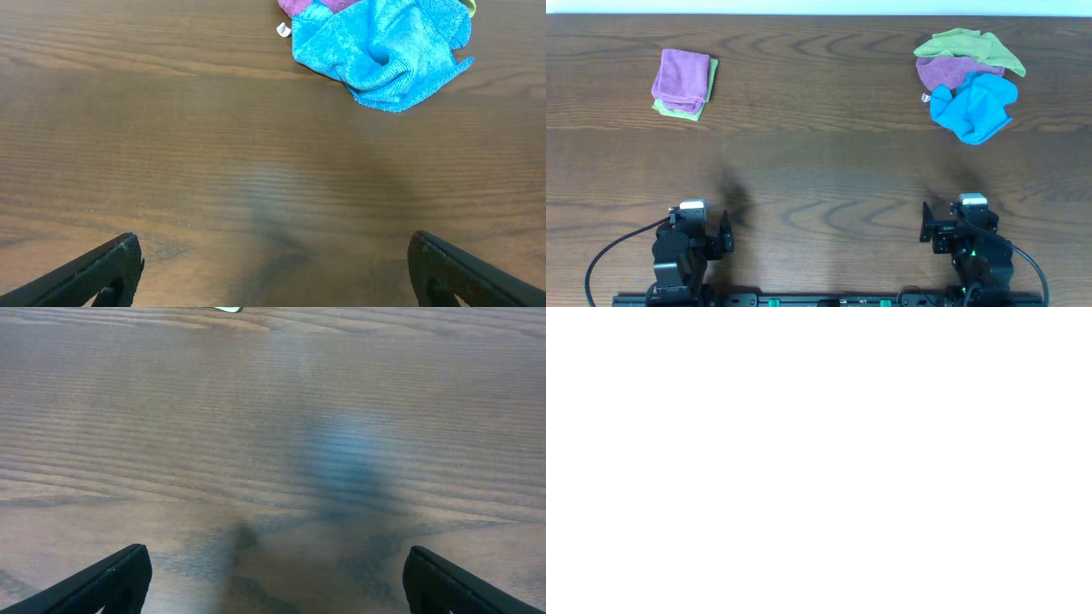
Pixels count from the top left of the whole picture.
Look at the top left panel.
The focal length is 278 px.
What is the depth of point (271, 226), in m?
0.20
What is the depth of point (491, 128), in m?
0.27
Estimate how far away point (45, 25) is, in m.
0.33
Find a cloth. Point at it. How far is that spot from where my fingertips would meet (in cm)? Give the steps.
Where the fingertips would meet: pixel (269, 253), depth ≈ 9.5 cm
Cloth: pixel (385, 51), depth ≈ 25.1 cm
Forward = object depth - fingertip depth = 25.1 - 9.5 = 15.6 cm
Right of the fingertips ≈ 10.5 cm
Down from the fingertips ≈ -12.7 cm
Distance = √(forward² + right² + down²) = √(15.6² + 10.5² + (-12.7)²) = 22.7 cm
